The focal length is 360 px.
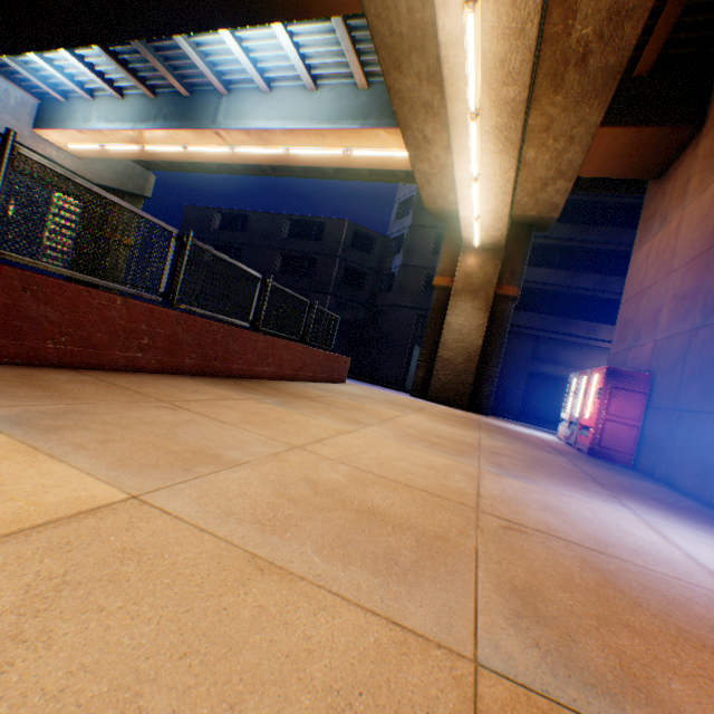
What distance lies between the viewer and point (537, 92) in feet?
23.0

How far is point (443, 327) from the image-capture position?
1370 cm

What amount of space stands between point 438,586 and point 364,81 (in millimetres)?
12756

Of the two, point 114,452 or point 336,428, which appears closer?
point 114,452

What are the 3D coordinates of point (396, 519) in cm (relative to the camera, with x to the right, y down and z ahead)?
(22, 92, 203)

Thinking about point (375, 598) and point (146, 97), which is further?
point (146, 97)

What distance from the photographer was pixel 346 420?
4.99 metres

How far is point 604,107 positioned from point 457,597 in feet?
30.4

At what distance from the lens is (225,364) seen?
21.1 ft

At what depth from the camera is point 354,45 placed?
378 inches

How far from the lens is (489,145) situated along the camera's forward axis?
26.1ft

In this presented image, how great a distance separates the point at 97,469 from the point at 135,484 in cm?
25

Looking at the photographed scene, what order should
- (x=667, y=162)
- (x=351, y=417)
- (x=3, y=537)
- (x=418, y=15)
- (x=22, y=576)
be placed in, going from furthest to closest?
(x=667, y=162)
(x=418, y=15)
(x=351, y=417)
(x=3, y=537)
(x=22, y=576)

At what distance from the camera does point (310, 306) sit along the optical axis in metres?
9.94

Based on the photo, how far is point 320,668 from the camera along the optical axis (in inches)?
37.3

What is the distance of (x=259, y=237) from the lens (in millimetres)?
30609

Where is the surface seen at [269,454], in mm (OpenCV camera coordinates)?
(-649, 724, 2646)

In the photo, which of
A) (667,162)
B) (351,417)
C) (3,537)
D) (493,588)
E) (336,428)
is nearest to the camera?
(3,537)

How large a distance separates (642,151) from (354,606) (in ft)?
40.0

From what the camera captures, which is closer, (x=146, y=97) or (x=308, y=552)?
(x=308, y=552)

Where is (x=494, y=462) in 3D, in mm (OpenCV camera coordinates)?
(1720, 1316, 4457)

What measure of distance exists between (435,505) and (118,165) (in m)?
24.9

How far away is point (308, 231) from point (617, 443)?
1074 inches
